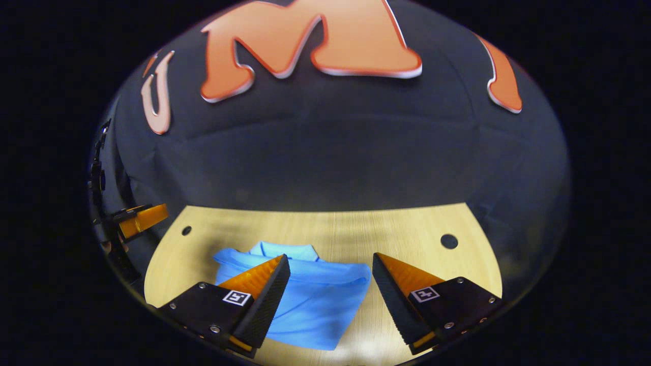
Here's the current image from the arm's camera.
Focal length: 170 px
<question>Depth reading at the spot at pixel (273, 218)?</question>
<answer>Looks like 18.4 inches.</answer>
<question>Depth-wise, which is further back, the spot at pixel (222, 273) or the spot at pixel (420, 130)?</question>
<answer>The spot at pixel (222, 273) is more distant.</answer>
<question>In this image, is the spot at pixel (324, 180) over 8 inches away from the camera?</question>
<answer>yep</answer>
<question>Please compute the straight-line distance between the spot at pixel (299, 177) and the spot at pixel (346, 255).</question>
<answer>Approximately 9.2 inches.</answer>
